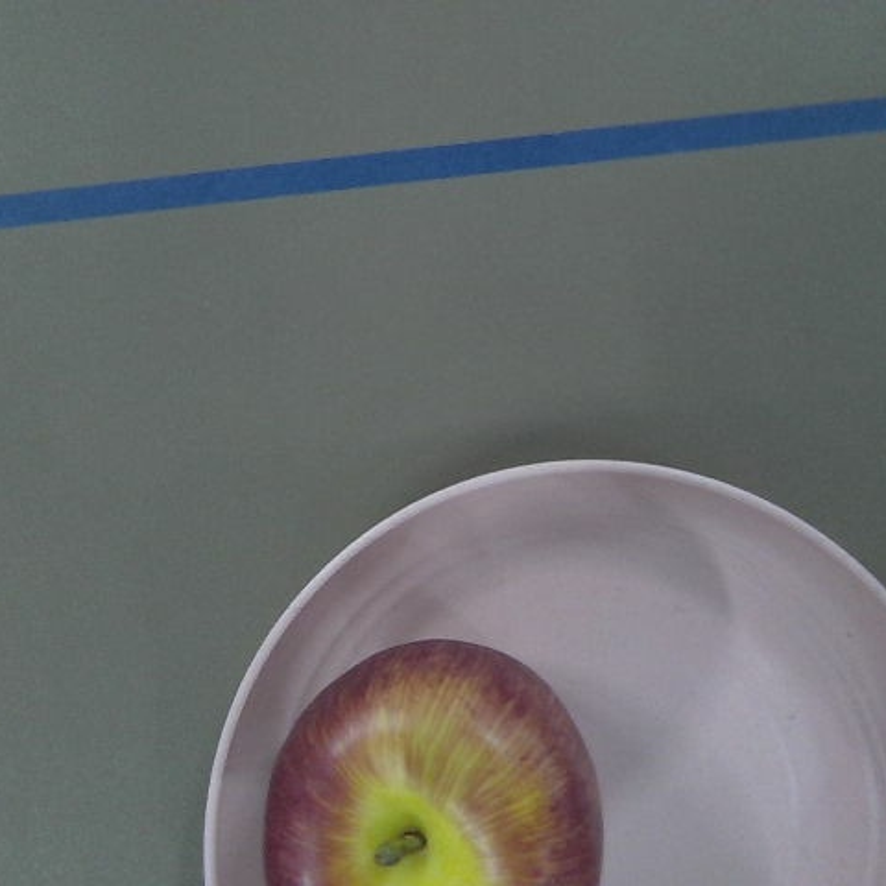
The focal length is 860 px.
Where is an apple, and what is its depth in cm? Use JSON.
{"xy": [436, 766], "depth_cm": 17.5}
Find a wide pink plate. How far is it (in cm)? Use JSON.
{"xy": [772, 720], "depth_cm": 23.6}
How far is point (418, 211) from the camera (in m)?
0.253
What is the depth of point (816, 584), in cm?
22.6
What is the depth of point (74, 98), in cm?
25.9
